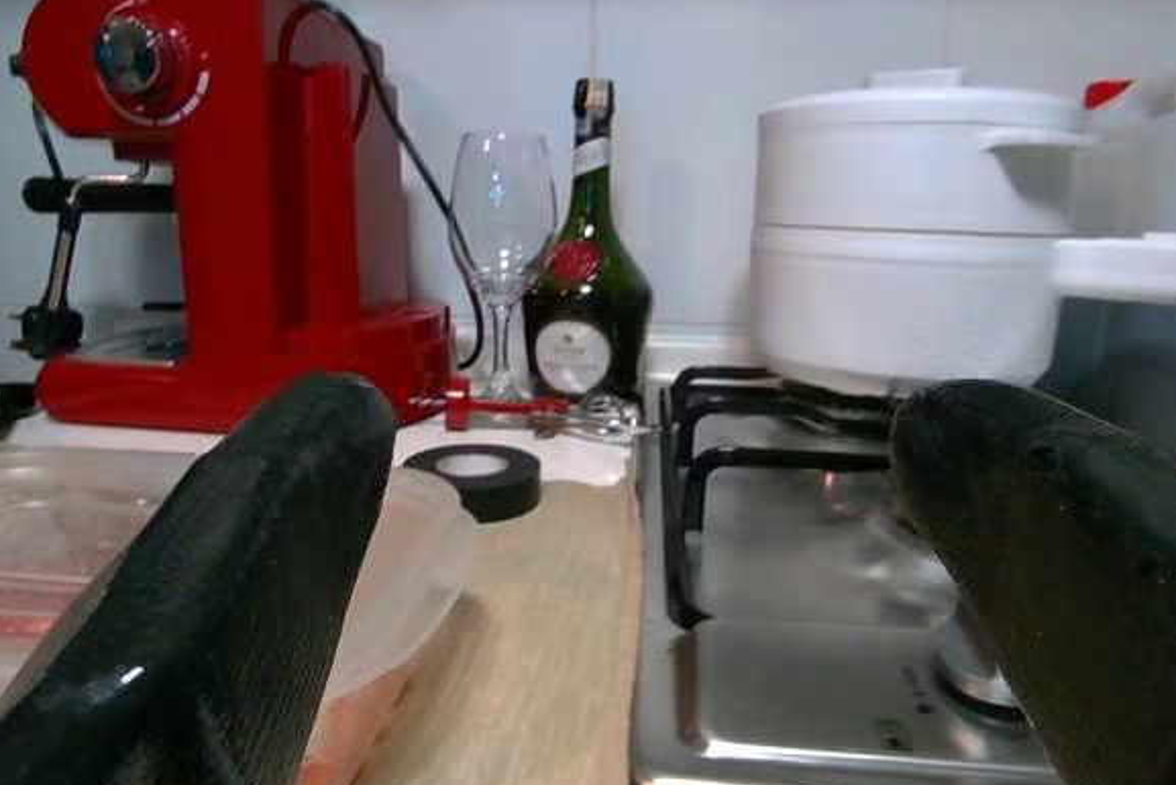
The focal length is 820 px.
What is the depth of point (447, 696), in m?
0.237
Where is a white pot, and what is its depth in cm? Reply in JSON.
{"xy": [916, 264], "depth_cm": 43.1}
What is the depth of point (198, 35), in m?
0.480
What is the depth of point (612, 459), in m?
0.472
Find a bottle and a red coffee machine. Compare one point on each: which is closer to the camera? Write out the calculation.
Bottle: at (590, 304), depth ≈ 57.1 cm
Red coffee machine: at (231, 84), depth ≈ 48.4 cm
Comparison: 48.4 < 57.1
Closer: red coffee machine
